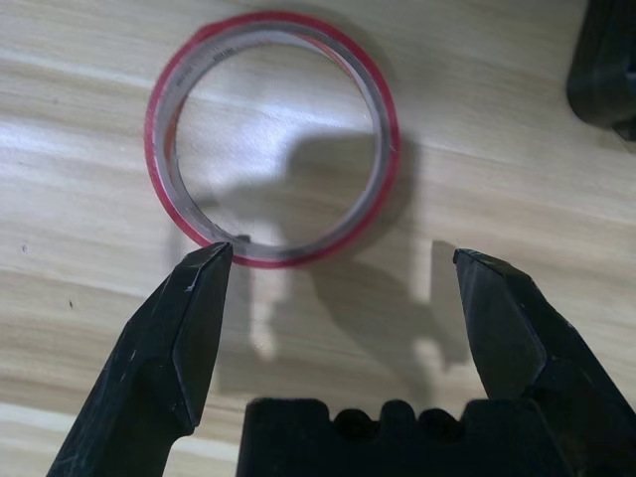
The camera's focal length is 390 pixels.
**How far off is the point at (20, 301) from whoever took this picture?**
15.5 cm

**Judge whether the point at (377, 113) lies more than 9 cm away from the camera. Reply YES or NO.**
YES

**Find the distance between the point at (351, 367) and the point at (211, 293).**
7.5 cm

